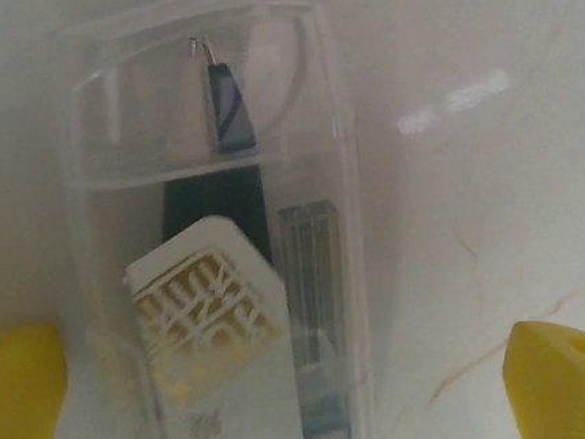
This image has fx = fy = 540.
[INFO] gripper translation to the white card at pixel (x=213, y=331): 1.1 cm left, 1.3 cm up, 0.9 cm back
